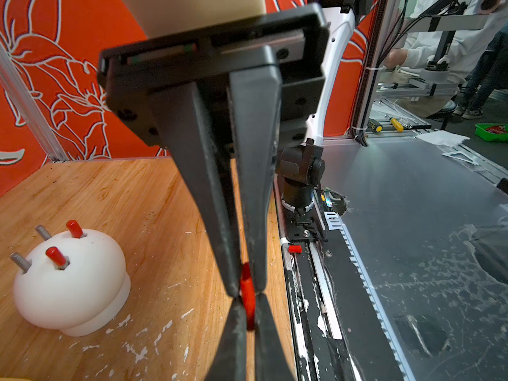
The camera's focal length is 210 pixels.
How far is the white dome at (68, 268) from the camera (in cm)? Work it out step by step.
Physical size ≈ 13.6 cm
Endpoints: (62, 231), (79, 336)
Apparent size = √((79 - 62)² + (336 - 231)²) = 106 px
Depth = focal length × physical size / apparent size = 210 × 13.6 / 106 = 26.9 cm
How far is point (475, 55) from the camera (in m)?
1.014
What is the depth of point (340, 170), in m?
0.573
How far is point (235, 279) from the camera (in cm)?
9.1
